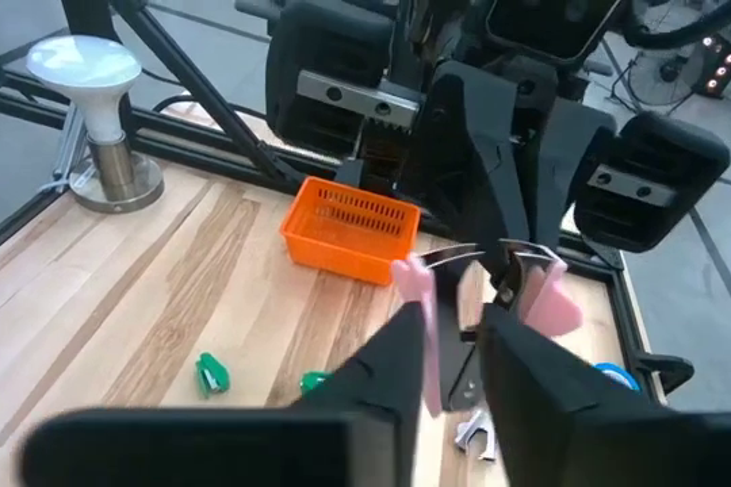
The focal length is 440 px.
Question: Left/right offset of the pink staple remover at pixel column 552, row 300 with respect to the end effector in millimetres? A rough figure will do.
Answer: right: 29

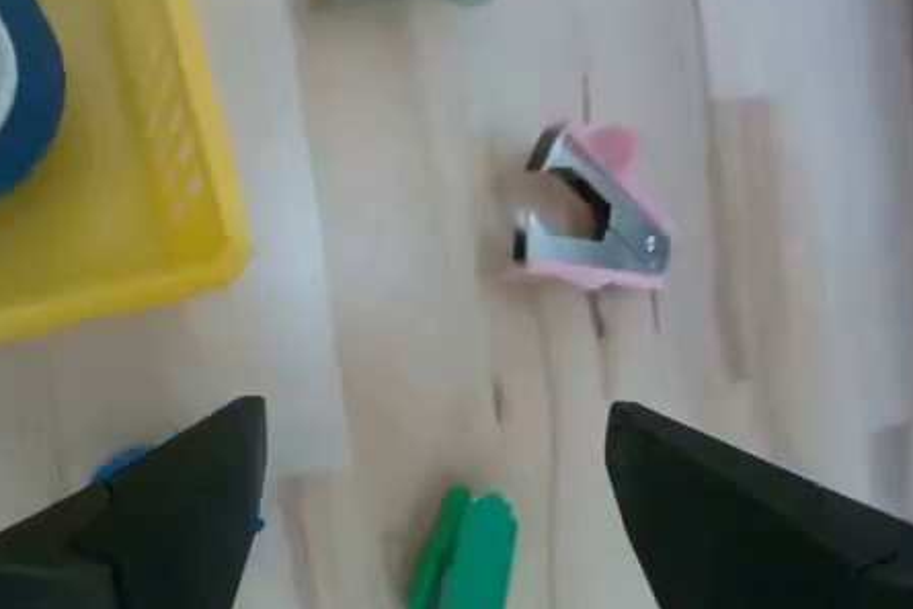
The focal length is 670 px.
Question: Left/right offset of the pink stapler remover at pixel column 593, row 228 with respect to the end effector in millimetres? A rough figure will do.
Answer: right: 51

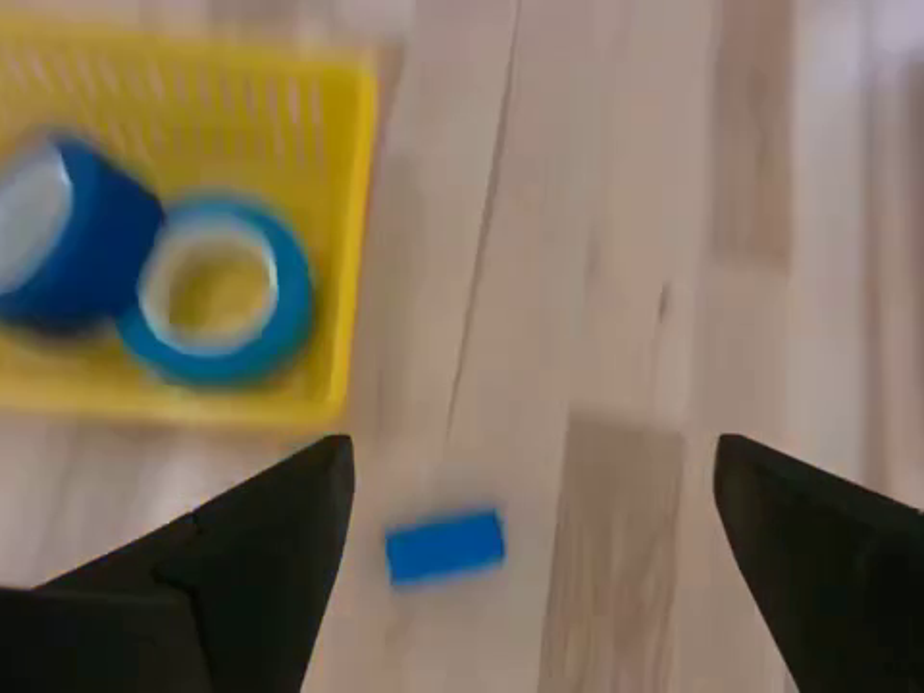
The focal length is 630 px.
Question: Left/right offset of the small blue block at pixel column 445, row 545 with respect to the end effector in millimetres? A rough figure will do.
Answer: left: 22

